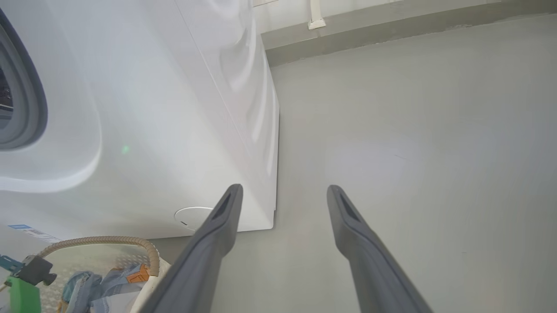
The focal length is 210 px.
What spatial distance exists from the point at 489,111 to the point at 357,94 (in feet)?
1.077

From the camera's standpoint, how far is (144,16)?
0.487ft

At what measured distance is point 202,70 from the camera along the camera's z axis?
20.8cm

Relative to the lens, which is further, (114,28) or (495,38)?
(495,38)

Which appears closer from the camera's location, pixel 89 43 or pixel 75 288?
pixel 89 43

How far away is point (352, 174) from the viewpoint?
47.7cm

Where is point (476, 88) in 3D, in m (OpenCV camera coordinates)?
(0.538, -0.233, 0.557)

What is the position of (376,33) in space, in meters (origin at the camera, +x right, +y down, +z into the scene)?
(0.381, -0.543, 0.814)

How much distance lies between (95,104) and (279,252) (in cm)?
34.6

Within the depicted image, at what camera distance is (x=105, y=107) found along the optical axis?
20.7 centimetres

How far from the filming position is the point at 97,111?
0.697 feet

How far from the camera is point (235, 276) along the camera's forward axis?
1.301 ft

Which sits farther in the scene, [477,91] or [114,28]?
[477,91]

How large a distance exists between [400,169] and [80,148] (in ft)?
1.817

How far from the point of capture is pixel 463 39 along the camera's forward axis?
0.720 metres

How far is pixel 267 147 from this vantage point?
1.466 ft

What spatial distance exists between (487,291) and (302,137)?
46.9 cm

